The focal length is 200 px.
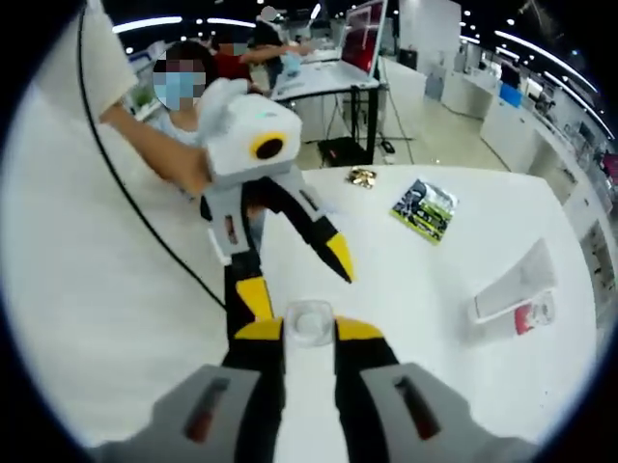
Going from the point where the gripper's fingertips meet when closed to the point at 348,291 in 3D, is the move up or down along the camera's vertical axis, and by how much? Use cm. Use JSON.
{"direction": "down", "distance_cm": 4.1}

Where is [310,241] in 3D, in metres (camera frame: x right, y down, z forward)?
(0.000, 0.011, 0.187)

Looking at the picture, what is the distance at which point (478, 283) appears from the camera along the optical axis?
0.266 m

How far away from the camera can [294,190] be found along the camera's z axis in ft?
0.609

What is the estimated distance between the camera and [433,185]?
0.410 metres

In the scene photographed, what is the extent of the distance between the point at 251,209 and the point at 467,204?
0.463 meters

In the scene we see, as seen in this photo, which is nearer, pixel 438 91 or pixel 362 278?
pixel 362 278

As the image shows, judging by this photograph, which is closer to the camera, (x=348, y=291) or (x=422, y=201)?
(x=348, y=291)

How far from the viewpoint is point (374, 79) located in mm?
382

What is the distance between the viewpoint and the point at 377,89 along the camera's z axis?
0.393 meters

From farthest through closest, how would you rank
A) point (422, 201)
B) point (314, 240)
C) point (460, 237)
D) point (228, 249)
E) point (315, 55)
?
point (315, 55), point (422, 201), point (460, 237), point (314, 240), point (228, 249)

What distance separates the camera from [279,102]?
40.3cm

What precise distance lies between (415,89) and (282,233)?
6.243 feet

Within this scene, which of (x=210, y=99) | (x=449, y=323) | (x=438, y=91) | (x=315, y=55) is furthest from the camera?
(x=438, y=91)

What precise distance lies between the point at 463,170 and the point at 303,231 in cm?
53.5

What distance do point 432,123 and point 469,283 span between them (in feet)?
8.733

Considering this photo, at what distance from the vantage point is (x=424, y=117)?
7.083 ft

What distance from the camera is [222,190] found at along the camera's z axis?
0.159m

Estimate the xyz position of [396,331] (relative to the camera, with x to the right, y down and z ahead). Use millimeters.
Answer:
(127, 151, 252)

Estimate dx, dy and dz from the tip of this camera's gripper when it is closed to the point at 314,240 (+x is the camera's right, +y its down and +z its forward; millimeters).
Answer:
(-8, -45, 55)

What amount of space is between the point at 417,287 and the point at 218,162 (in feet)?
1.048

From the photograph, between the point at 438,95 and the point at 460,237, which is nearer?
the point at 460,237

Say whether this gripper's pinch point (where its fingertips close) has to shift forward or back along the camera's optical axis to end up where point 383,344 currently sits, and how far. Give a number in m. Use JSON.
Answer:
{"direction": "back", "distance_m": 0.055}

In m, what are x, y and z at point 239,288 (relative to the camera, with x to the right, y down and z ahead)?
(-0.053, 0.045, 0.142)

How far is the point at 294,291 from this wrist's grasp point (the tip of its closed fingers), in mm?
188

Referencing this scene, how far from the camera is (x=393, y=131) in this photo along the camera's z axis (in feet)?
5.751

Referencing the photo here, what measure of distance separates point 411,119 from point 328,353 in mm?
2104
